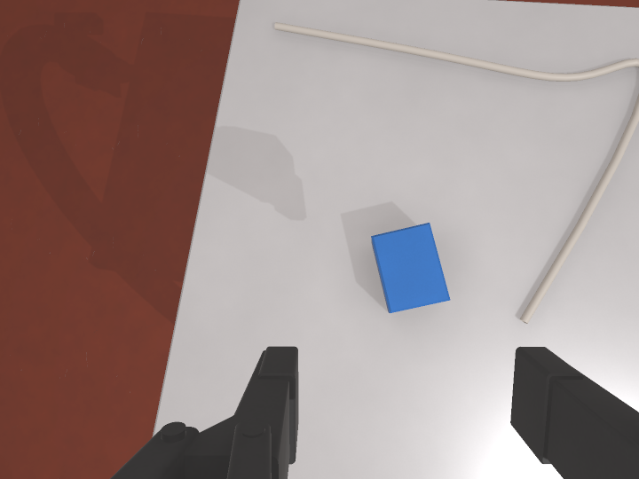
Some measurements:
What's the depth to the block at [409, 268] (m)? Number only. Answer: 0.253
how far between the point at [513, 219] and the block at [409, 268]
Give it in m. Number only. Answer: 0.084
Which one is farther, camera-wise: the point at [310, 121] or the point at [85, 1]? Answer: point at [85, 1]
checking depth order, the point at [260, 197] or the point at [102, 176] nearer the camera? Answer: point at [260, 197]
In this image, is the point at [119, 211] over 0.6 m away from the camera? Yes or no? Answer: yes
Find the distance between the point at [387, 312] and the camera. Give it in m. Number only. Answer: 0.283
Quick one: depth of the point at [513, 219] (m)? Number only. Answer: 0.282
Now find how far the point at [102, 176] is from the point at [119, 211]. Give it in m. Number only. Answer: 0.122
